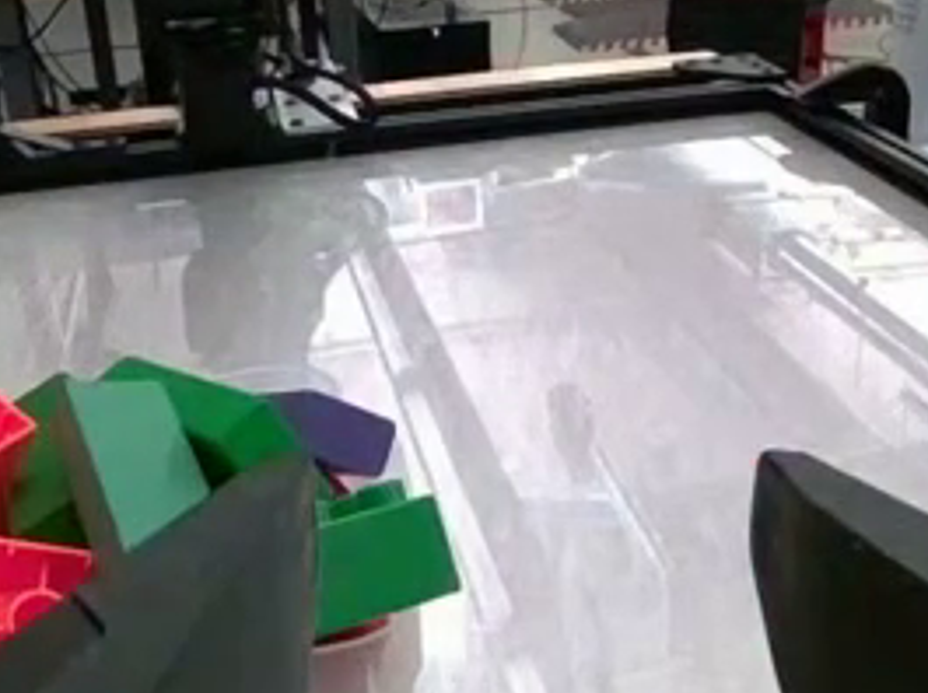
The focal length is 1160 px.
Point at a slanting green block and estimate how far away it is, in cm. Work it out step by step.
Location: (386, 551)
Opposite edges: (359, 514), (389, 611)
Apparent size = sqrt((389 - 359)^2 + (611 - 514)^2) = 102 px
Physical size ≈ 1.9 cm
Distance = focal length * physical size / apparent size = 1160 * 1.9 / 102 = 21.6 cm
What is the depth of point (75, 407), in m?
0.246
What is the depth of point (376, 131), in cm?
76.1
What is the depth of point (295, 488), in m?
0.099
